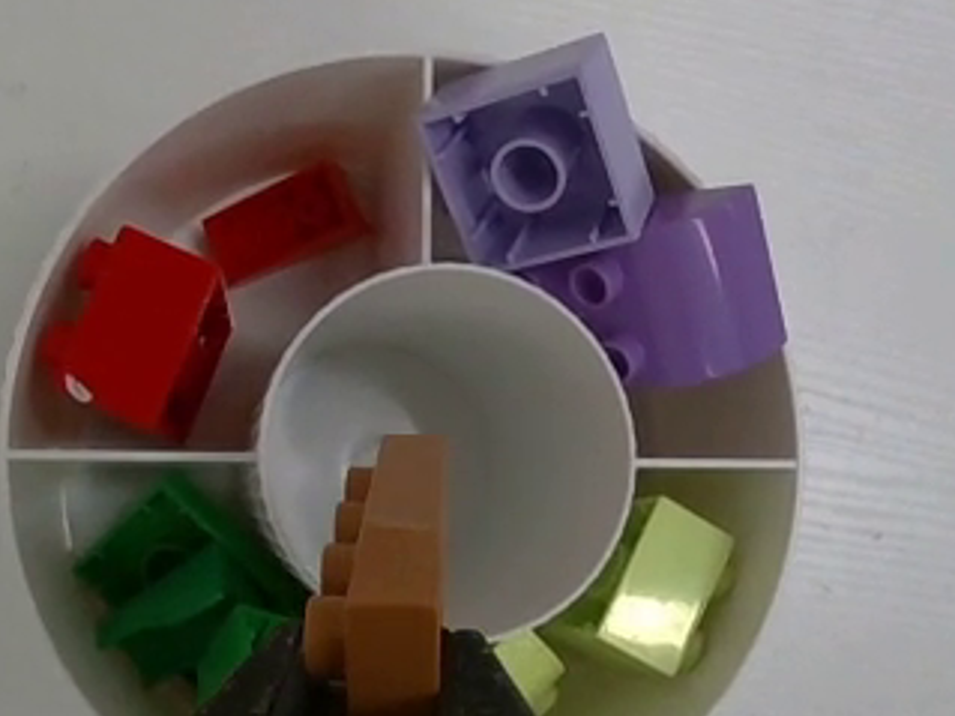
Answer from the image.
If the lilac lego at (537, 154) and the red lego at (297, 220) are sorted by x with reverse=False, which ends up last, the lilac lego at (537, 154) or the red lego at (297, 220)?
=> the lilac lego
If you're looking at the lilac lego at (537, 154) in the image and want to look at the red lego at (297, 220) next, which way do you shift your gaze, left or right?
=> left
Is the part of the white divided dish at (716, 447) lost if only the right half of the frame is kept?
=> no
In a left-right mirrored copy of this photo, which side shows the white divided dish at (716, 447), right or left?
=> left
